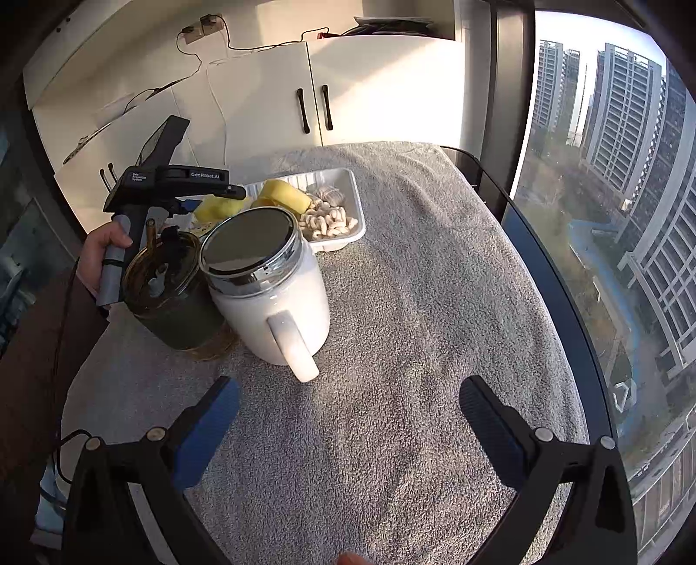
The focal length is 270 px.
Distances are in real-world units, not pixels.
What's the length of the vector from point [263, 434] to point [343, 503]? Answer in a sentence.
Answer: They're about 88 mm apart.
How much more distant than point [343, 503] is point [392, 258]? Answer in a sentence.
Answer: I'd say 144 mm.
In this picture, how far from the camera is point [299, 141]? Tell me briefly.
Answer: Maybe 607 mm.
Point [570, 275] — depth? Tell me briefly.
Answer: Somewhere near 711 mm.
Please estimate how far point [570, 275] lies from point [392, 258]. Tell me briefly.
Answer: Straight line: 851 mm.
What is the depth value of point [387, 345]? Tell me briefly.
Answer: 239 mm.
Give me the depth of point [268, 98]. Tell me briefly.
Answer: About 499 mm.
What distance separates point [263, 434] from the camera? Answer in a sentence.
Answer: The depth is 198 mm.
